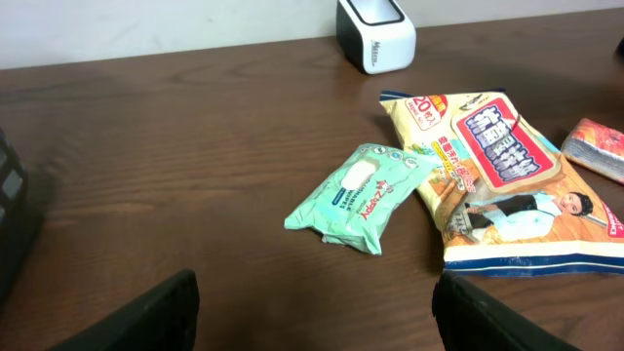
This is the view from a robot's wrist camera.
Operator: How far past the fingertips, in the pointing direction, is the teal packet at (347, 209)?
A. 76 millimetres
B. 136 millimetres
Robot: B.
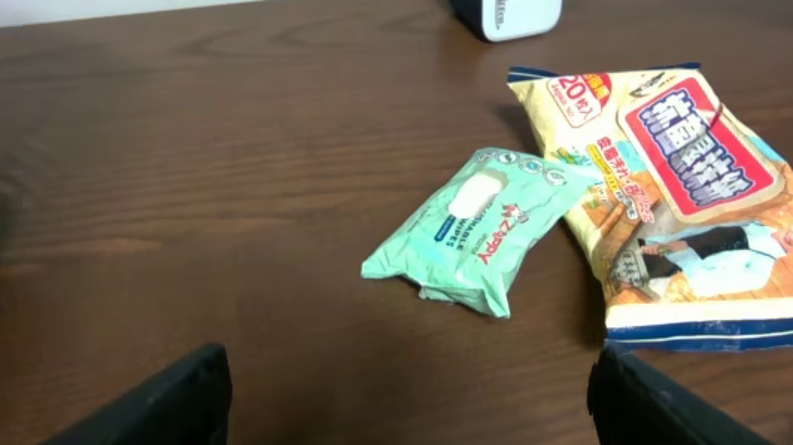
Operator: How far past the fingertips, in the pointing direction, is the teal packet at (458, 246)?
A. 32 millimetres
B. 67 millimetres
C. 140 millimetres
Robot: C.
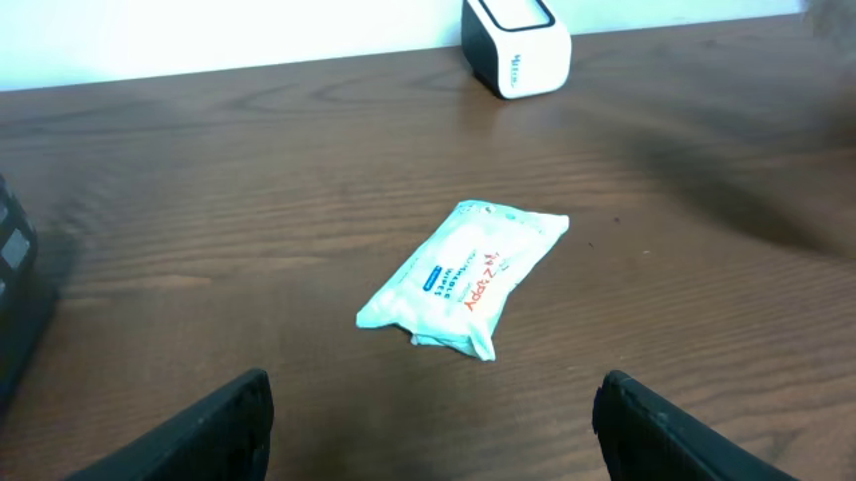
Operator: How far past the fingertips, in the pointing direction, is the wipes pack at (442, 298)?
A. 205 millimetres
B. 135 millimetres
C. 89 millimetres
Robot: B.
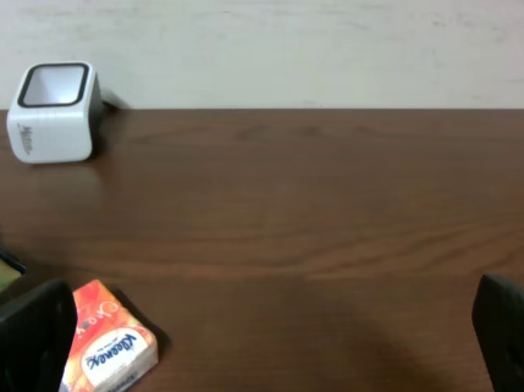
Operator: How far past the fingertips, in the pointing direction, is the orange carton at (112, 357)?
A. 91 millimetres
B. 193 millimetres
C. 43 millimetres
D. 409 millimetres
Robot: A.
